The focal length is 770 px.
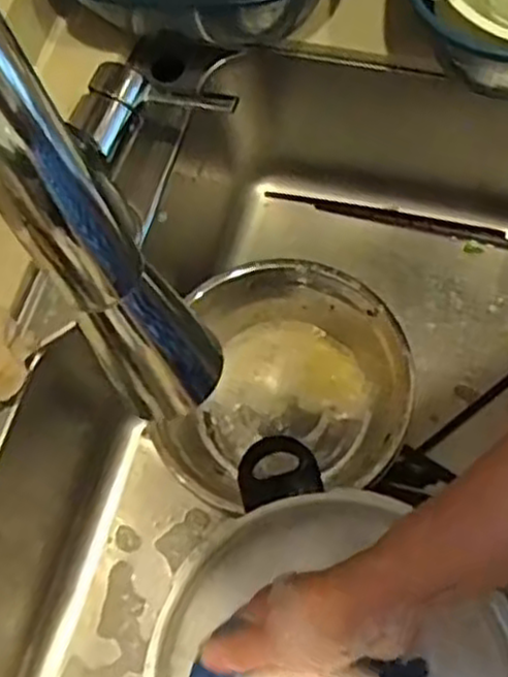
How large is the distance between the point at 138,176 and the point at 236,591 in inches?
12.33

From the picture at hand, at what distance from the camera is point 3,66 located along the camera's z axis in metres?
0.192

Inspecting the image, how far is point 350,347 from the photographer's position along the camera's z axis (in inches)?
26.95

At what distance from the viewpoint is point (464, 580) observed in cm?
39.8

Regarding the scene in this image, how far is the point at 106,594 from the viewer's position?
2.193ft

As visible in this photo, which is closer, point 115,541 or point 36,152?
point 36,152

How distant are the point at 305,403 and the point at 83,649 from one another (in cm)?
27.2

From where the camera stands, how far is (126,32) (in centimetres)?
58.7

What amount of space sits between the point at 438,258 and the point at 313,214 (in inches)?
5.07

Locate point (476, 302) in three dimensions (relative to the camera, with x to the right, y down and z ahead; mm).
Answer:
(206, -33, 706)

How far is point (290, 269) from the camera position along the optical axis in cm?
66.0

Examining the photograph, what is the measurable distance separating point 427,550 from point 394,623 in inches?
1.93

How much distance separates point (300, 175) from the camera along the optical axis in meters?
0.746

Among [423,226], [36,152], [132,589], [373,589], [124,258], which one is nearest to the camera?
[36,152]

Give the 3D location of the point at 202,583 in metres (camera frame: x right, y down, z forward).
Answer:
(-0.034, 0.165, 0.535)

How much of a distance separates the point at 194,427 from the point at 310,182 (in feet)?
0.864

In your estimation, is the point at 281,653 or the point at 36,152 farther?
the point at 281,653

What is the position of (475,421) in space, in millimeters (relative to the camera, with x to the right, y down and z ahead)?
(192, 71, 669)

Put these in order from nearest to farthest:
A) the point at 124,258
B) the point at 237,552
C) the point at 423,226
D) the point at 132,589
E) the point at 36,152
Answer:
the point at 36,152
the point at 124,258
the point at 237,552
the point at 132,589
the point at 423,226

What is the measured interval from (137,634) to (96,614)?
0.130ft

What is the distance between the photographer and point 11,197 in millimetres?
204

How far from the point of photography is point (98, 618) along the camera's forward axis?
0.662m

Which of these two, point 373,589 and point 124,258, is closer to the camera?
point 124,258
